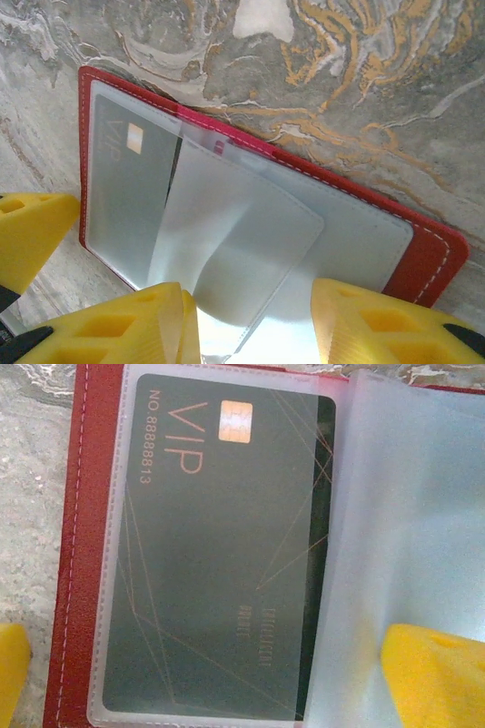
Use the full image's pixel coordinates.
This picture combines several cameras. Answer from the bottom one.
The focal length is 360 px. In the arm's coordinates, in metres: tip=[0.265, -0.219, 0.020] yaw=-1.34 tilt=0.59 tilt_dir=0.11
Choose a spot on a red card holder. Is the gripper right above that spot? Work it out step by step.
Red card holder: pixel (81, 564)
Where the gripper would land: (202, 642)
Error right in the picture ≈ -0.033 m
Error up in the picture ≈ 0.021 m
Picture right, in the arm's axes = (cos(yaw), sin(yaw)) = (cos(-1.34), sin(-1.34)) = (0.229, -0.973)
Picture up, in the arm's axes = (-sin(yaw), cos(yaw)) = (0.973, 0.229)
Move = error right × picture right + error up × picture up = -0.033 × (0.229, -0.973) + 0.021 × (0.973, 0.229) = (0.013, 0.037) m
Goal = tip + move = (0.265, -0.219) + (0.013, 0.037) = (0.278, -0.182) m
Length of the move = √(0.013² + 0.037²) = 0.039 m
Lined up (within 0.02 m)? 0.039 ≥ 0.02, so no
